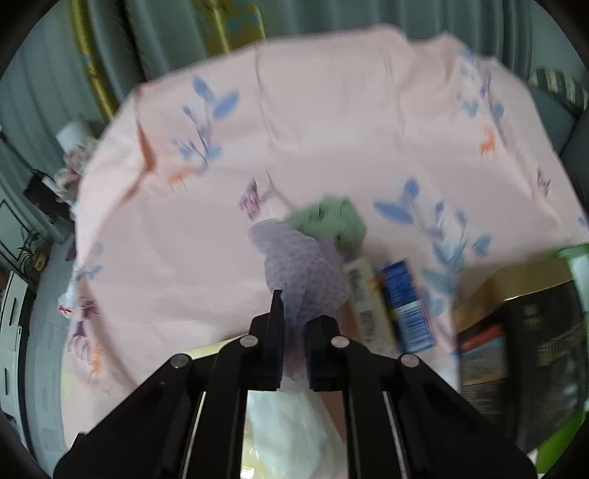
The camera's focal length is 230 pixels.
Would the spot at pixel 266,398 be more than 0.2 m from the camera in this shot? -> No
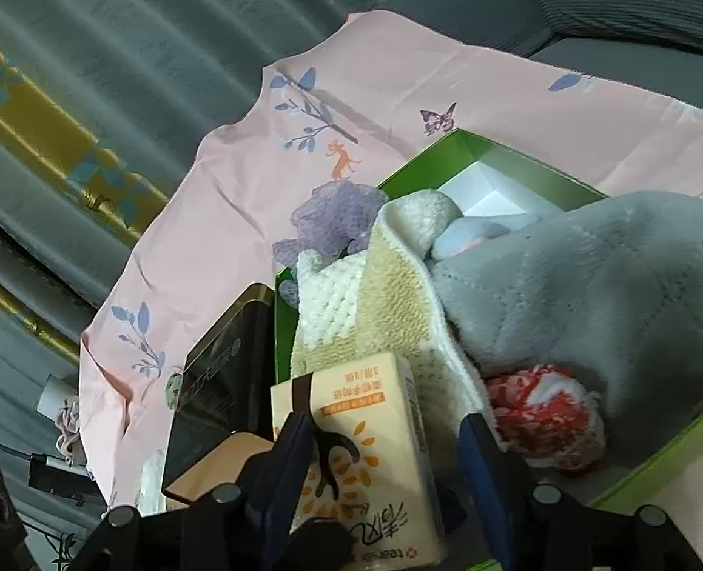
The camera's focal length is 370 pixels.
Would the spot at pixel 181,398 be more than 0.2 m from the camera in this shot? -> Yes
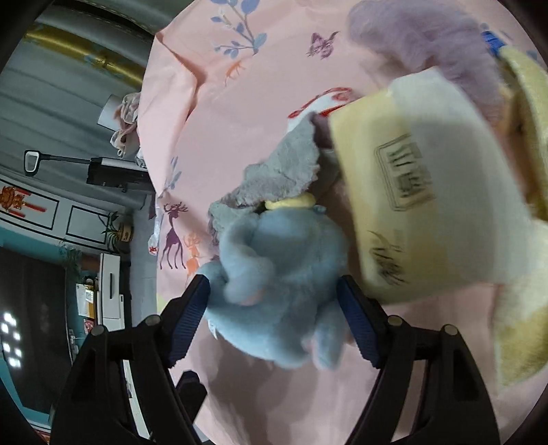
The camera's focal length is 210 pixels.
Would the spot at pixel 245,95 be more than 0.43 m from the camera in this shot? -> No
